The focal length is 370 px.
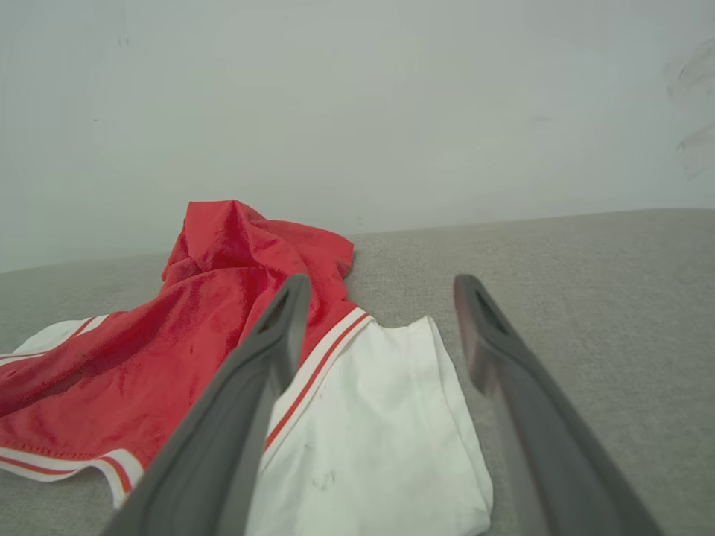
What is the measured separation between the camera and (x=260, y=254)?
0.33m

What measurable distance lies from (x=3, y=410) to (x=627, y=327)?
420mm

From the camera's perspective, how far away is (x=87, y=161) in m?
0.61

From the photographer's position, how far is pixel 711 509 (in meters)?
0.14

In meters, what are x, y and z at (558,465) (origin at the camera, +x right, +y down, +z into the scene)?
(0.034, 0.034, 0.059)

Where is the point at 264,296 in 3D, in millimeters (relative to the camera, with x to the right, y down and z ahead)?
(-77, 23, 306)

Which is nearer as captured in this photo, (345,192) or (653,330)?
(653,330)

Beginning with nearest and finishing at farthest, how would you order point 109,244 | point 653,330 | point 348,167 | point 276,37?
point 653,330 < point 276,37 < point 348,167 < point 109,244

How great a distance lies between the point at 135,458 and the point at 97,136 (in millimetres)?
566

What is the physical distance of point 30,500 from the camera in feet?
0.68

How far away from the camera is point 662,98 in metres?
0.43

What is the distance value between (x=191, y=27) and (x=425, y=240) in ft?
1.37

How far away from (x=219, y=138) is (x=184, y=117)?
0.06 metres

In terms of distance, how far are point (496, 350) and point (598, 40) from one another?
1.704 ft

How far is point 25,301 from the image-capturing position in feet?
1.40

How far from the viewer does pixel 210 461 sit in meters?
0.06

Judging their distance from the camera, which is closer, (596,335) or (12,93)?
(596,335)

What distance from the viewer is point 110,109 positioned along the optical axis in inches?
21.80

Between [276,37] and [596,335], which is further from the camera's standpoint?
[276,37]

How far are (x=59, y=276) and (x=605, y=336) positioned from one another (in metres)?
0.60

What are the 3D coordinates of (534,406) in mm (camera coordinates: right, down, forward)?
(34, 27, 68)

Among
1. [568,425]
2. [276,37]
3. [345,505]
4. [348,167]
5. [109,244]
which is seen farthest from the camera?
[109,244]

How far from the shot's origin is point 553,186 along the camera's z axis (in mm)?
515
